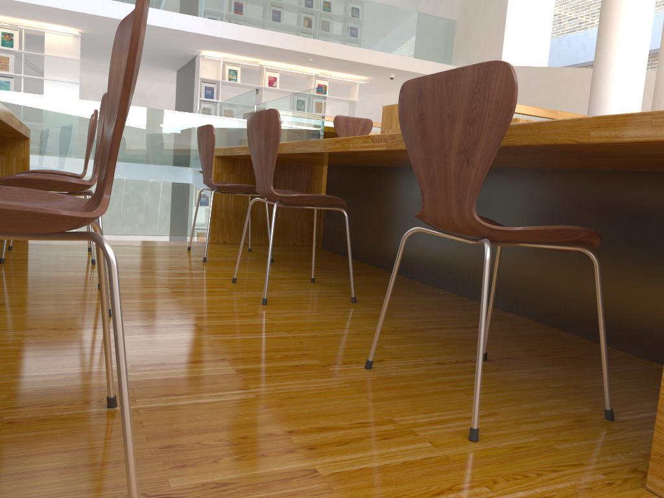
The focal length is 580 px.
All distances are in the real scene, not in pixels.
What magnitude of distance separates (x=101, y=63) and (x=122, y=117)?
11.5 metres

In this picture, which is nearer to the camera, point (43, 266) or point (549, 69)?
point (43, 266)

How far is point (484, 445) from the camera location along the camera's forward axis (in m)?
1.05

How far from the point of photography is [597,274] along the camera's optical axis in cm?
121

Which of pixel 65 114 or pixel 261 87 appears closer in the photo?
pixel 65 114

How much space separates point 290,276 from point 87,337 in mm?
1262

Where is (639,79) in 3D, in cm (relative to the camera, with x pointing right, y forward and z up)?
(262, 491, 145)

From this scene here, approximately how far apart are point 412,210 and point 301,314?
1146mm

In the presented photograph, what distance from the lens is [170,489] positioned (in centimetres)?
82

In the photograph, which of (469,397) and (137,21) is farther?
(469,397)

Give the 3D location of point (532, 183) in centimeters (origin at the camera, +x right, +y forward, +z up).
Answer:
(75, 215, 25)

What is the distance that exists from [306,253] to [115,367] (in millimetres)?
2322

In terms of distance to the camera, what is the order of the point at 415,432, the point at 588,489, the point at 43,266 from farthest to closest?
the point at 43,266, the point at 415,432, the point at 588,489

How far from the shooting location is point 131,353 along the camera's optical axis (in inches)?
55.2

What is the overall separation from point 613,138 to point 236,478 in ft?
2.75

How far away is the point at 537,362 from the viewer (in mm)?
1594

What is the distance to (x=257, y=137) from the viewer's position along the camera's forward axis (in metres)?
2.16

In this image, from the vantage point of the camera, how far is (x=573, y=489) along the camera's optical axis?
2.98 feet

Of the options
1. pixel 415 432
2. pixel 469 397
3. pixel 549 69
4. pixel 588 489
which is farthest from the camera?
pixel 549 69

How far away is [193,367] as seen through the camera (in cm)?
134

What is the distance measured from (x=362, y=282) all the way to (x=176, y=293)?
90cm

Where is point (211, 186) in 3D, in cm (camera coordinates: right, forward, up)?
(-64, 304, 33)

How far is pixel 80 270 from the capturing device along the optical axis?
2.42 m
